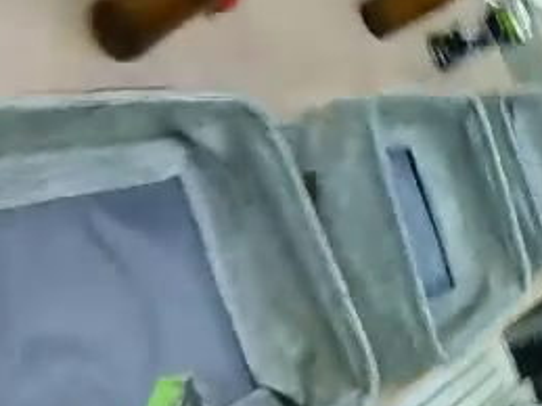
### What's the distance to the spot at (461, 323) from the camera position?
668mm

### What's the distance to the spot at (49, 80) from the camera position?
477mm

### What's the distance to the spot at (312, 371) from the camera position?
517mm

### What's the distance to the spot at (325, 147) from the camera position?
563mm

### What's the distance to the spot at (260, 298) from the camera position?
528mm

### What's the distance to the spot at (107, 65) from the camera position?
523mm

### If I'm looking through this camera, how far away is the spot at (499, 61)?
1193mm

